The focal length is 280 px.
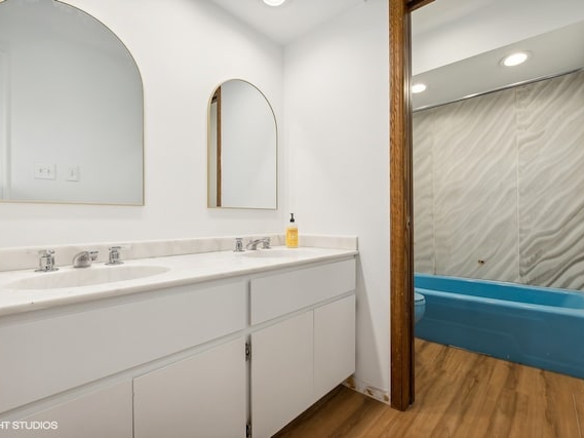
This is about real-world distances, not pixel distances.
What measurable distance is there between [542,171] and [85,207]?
3213 mm

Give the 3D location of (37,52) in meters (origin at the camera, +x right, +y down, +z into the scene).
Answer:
(-0.99, -0.65, 1.13)

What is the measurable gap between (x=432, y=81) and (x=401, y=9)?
1025 millimetres

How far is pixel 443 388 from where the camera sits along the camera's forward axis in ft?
5.42

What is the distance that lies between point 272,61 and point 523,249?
8.64 feet

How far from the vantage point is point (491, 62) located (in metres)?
1.98

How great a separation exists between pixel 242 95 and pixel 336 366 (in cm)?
169

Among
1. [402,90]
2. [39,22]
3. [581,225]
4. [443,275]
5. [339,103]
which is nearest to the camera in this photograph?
[39,22]

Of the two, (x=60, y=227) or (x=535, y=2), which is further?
(x=535, y=2)

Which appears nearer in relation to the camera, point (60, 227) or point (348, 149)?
point (60, 227)

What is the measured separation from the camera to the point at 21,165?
109 cm

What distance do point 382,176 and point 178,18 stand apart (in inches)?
53.5

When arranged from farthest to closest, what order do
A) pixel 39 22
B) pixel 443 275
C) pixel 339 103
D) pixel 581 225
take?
1. pixel 443 275
2. pixel 581 225
3. pixel 339 103
4. pixel 39 22

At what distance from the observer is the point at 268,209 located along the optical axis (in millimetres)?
1948

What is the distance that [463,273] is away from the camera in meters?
2.84

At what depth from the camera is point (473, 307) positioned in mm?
2076

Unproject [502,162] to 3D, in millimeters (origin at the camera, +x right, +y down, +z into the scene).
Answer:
(1929, -518, 2565)

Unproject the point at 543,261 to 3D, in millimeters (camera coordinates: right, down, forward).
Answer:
(2146, 358, 2381)

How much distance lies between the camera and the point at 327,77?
1817mm

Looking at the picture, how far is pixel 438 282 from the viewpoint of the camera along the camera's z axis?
289cm

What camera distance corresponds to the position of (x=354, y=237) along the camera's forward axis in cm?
167

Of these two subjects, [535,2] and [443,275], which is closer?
[535,2]

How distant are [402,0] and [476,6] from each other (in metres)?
0.70
